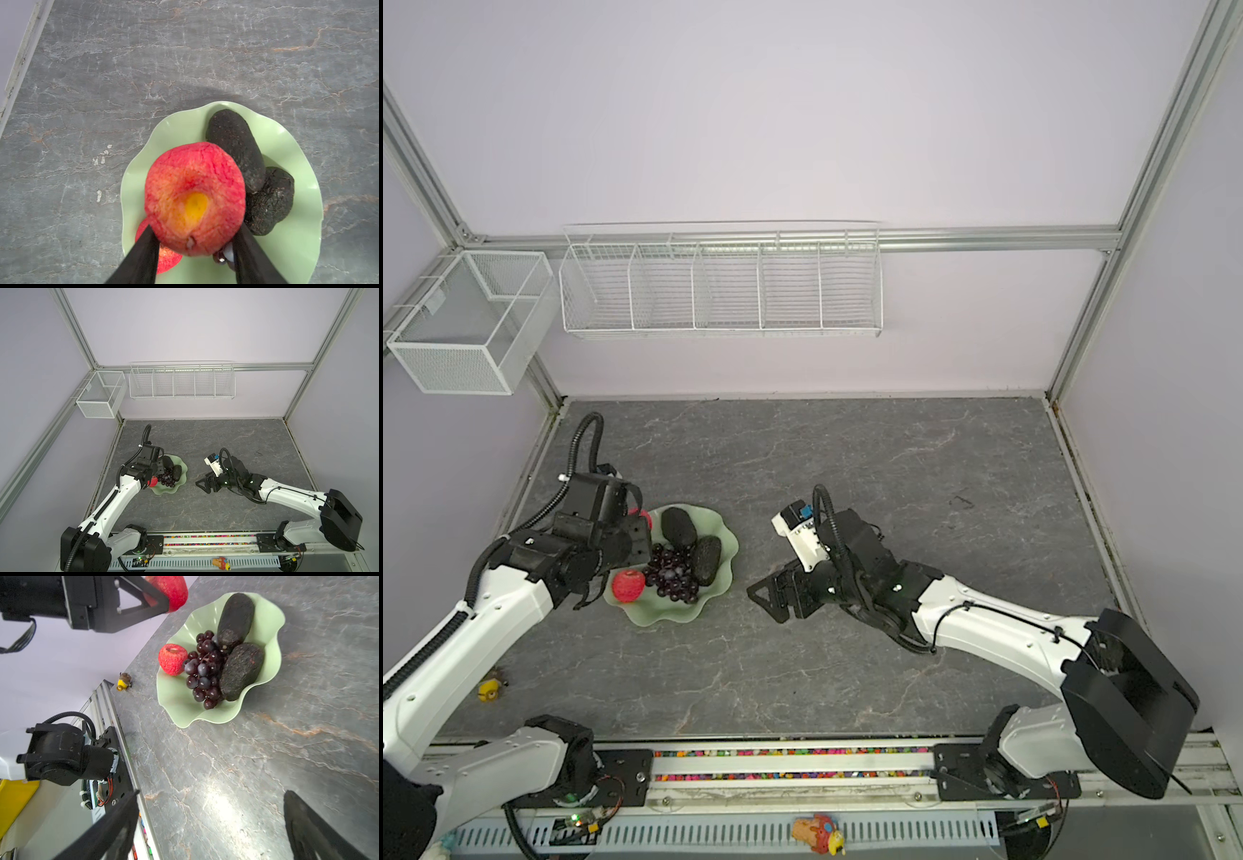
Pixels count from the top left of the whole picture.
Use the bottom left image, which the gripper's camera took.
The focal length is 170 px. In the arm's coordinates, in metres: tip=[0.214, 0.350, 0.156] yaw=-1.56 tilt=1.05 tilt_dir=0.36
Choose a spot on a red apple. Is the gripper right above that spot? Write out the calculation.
Red apple: at (172, 659)
Spot straight below the gripper: (269, 799)
Gap right in the picture ~ -0.110 m
Gap up in the picture ~ 0.200 m
Picture right, in the arm's axes = (cos(yaw), sin(yaw)) = (cos(-1.56), sin(-1.56)) = (0.011, -1.000)
Picture up, in the arm's axes = (-sin(yaw), cos(yaw)) = (1.000, 0.011)
Move = gap right * picture right + gap up * picture up = -0.110 * (0.011, -1.000) + 0.200 * (1.000, 0.011) = (0.199, 0.112) m
Goal = tip + move = (0.214, 0.350) + (0.199, 0.112) = (0.413, 0.462) m
Distance to move = sqrt(0.199**2 + 0.112**2) = 0.228 m
Lined up (within 0.02 m)? 0.228 >= 0.02, so no
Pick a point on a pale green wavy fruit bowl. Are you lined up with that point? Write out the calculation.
Pale green wavy fruit bowl: at (269, 614)
Spot straight below the gripper: (269, 799)
Gap right in the picture ~ 0.050 m
Gap up in the picture ~ 0.217 m
Picture right, in the arm's axes = (cos(yaw), sin(yaw)) = (cos(-1.56), sin(-1.56)) = (0.011, -1.000)
Picture up, in the arm's axes = (-sin(yaw), cos(yaw)) = (1.000, 0.011)
Move = gap right * picture right + gap up * picture up = 0.050 * (0.011, -1.000) + 0.217 * (1.000, 0.011) = (0.218, -0.048) m
Goal = tip + move = (0.214, 0.350) + (0.218, -0.048) = (0.432, 0.302) m
Distance to move = sqrt(0.218**2 + (-0.048)**2) = 0.223 m
Lined up (within 0.02 m)? 0.223 >= 0.02, so no
